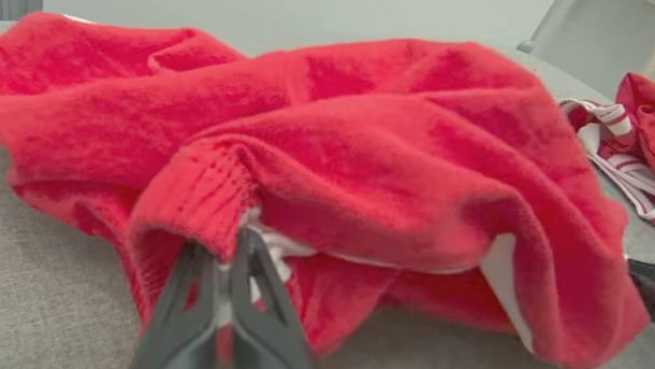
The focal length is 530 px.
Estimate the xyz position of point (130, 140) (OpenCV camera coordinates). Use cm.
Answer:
(-5.3, -1.2, 13.6)

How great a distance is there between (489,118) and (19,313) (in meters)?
0.144

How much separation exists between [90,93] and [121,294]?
6.9 cm

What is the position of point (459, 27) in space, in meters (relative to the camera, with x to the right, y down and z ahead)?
(0.226, -0.277, 1.019)

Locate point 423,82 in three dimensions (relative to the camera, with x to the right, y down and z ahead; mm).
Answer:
(26, -28, 156)

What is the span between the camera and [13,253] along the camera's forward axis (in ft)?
0.520

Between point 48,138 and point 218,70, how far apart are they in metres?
0.051

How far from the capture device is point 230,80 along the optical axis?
5.50 inches

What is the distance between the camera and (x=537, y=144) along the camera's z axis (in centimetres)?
15.2

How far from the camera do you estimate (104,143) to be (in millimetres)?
135

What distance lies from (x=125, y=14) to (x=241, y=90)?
56.7 cm

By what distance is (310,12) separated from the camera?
80.3 centimetres

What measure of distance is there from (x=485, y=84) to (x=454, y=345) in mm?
105

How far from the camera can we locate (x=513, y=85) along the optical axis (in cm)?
15.4

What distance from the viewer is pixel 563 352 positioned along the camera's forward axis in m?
0.180

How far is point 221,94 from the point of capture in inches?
5.44

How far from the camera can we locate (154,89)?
0.447 ft
